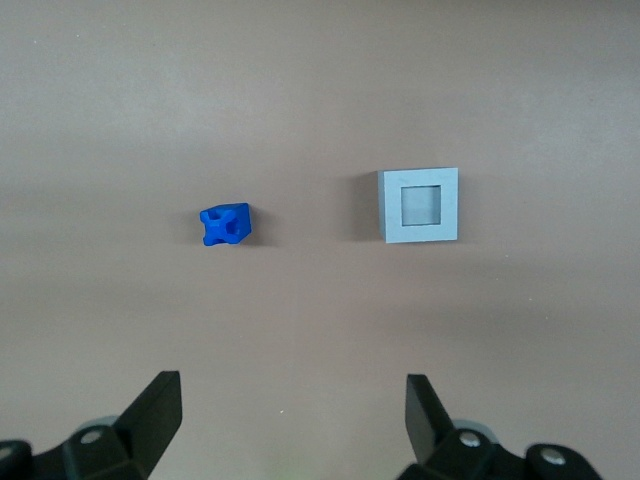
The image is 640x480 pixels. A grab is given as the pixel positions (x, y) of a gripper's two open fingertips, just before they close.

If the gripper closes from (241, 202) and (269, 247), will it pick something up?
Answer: No

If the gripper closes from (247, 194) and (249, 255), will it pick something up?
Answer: No

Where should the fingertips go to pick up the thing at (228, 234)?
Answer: [[219, 202], [226, 246]]

